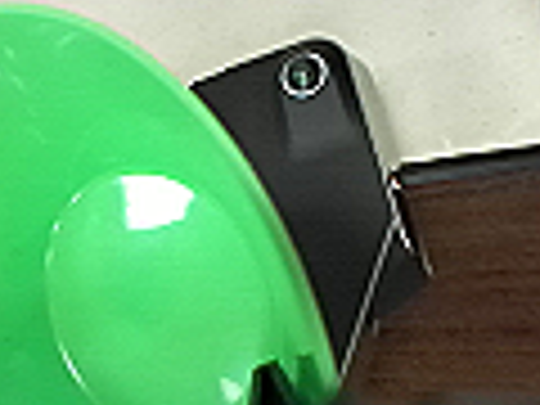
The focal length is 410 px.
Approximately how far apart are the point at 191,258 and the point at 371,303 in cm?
30.4

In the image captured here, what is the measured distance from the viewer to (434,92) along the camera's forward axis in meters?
0.748

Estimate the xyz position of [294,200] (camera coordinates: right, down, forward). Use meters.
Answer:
(0.027, -0.003, 0.471)

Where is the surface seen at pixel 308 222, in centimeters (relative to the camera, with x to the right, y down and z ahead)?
(4.1, 2.3, 45.9)

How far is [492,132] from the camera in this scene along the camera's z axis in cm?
72.9

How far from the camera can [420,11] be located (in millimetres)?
742

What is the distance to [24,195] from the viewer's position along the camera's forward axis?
172mm

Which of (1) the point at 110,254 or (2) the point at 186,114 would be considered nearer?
(2) the point at 186,114

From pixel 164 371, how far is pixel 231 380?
29 mm

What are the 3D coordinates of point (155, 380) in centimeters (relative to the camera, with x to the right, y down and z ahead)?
(-4.8, 7.4, 16.5)

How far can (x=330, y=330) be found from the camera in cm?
41.6

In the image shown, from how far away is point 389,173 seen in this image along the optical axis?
46.8 cm

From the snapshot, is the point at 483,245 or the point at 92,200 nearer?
the point at 92,200

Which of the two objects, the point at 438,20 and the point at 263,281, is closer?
the point at 263,281

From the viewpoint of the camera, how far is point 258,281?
6.17 inches

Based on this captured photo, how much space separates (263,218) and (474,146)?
0.726 m

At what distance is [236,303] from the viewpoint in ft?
0.525

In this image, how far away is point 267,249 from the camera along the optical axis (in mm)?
120

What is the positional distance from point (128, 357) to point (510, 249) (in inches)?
26.84

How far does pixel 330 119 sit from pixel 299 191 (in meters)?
0.091

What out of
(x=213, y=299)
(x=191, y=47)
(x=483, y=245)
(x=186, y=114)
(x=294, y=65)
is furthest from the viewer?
(x=191, y=47)

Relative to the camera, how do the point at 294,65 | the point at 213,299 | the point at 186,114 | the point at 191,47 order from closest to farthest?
the point at 186,114 → the point at 213,299 → the point at 294,65 → the point at 191,47

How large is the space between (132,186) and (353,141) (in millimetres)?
334
